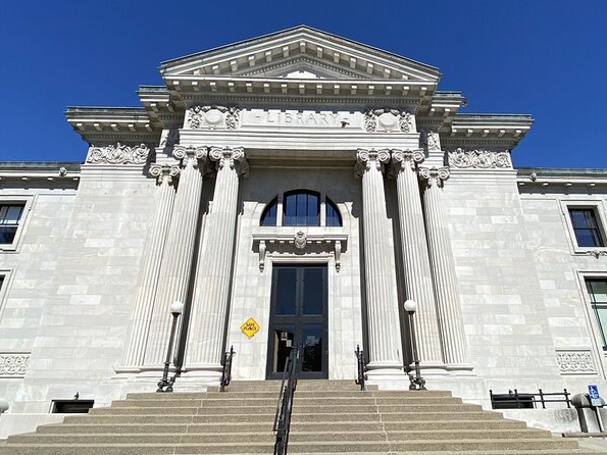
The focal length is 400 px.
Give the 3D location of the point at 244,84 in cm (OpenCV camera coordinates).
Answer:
(-257, -622, 1741)

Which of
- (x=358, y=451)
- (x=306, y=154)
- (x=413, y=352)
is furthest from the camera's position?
(x=306, y=154)

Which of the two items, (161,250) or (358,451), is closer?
(358,451)

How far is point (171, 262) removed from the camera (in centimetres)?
1510

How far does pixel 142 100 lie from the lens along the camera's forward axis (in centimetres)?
1810

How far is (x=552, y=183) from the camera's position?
19829 mm

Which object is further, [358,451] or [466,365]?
[466,365]

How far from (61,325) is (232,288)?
22.0 ft

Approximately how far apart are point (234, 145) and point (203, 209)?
3070 millimetres

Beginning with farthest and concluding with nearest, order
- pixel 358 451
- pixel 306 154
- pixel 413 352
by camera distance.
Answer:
pixel 306 154
pixel 413 352
pixel 358 451

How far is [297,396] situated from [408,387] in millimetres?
4338

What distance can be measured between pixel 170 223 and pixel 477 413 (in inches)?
490

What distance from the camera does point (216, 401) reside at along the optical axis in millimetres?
10901

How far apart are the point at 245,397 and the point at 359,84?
13.3m

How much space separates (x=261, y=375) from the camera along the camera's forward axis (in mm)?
15047

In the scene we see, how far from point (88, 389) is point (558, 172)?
23.0 m

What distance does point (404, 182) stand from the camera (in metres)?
16.7

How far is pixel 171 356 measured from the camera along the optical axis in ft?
47.0

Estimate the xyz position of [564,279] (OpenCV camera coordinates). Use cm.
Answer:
(1171, 230, 1796)

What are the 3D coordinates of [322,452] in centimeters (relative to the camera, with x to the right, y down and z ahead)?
(40, 467, 834)

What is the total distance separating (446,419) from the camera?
10028 mm

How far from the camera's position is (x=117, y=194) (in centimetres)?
1820

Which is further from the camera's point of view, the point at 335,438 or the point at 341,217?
the point at 341,217
